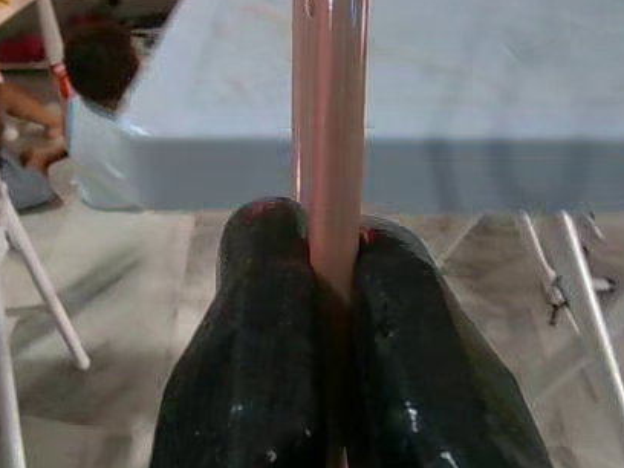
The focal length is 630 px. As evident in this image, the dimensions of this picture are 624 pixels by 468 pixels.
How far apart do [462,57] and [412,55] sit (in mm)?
25

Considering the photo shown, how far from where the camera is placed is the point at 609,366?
0.624 m

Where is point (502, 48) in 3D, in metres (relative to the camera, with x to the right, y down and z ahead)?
(0.100, -0.098, 0.323)

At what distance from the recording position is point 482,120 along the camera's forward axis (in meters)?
0.256

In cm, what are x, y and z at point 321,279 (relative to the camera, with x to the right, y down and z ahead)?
(0.1, 0.6, 7.7)

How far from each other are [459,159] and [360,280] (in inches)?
7.70

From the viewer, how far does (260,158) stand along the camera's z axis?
0.851ft

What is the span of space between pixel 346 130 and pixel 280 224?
0.017 m

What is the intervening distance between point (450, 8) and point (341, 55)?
343 mm

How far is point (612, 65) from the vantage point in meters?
0.305

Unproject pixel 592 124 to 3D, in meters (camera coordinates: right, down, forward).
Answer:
(0.115, -0.045, 0.256)

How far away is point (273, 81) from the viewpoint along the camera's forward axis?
0.957 ft

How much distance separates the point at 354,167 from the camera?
0.244 ft

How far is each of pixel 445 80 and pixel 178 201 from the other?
136mm

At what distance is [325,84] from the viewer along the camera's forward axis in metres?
0.072

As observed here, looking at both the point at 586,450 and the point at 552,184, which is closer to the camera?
the point at 552,184

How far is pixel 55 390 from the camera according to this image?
1.028m

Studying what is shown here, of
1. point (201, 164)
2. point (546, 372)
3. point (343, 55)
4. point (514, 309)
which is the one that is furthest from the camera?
point (514, 309)

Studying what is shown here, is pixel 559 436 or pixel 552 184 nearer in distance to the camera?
pixel 552 184

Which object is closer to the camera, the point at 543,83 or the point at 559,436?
the point at 543,83

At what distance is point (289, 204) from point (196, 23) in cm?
30.9

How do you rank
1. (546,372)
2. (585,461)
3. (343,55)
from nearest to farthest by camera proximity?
(343,55), (546,372), (585,461)

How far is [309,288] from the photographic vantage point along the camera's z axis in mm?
73
